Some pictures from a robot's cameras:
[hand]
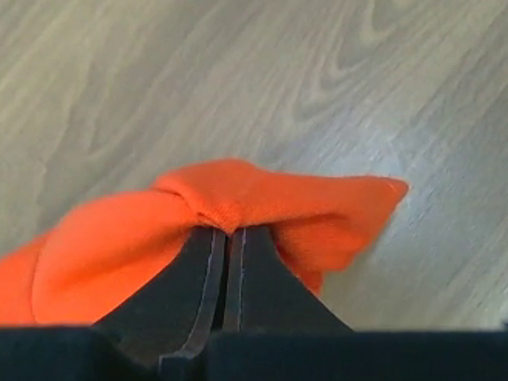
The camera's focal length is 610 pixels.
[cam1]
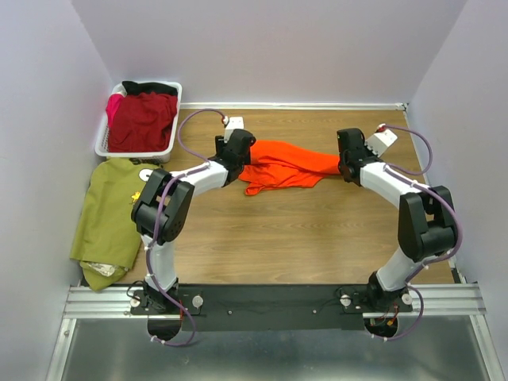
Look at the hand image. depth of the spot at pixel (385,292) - 23.7 cm
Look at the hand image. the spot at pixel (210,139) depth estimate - 25.4 cm
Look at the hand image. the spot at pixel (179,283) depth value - 10.0 cm
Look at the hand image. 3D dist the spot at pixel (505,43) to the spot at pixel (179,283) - 19.6 cm
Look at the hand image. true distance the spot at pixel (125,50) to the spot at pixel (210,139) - 5.7 cm
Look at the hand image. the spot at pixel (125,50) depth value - 26.4 cm
